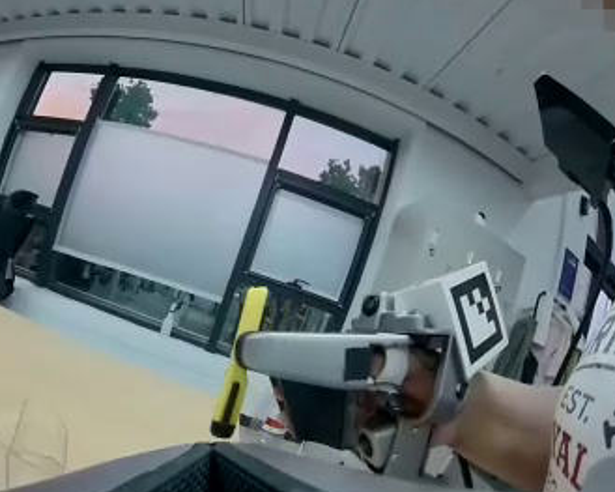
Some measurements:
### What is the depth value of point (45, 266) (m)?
Approx. 1.766 metres

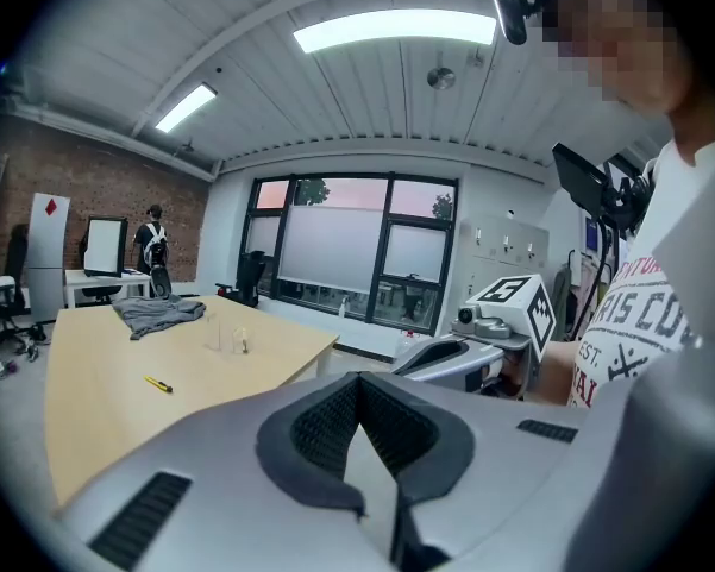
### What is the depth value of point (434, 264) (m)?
Approx. 2.320 metres

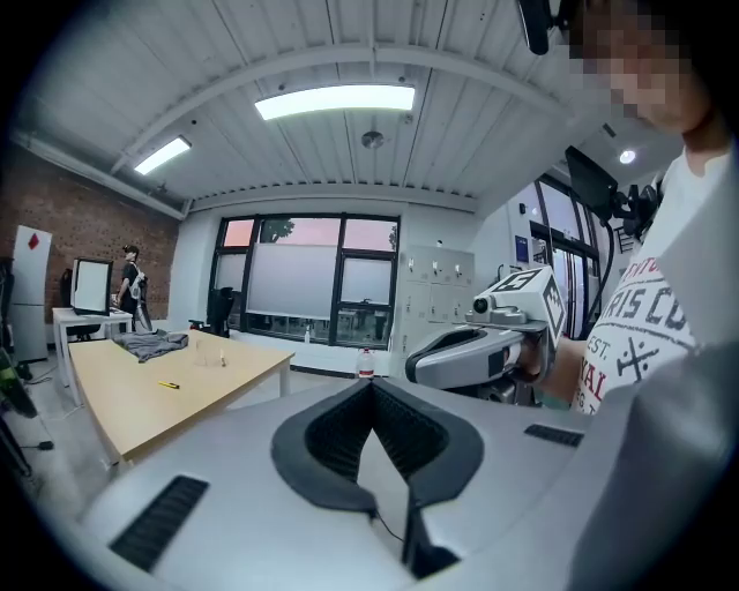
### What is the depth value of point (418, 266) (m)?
Approx. 1.989 metres

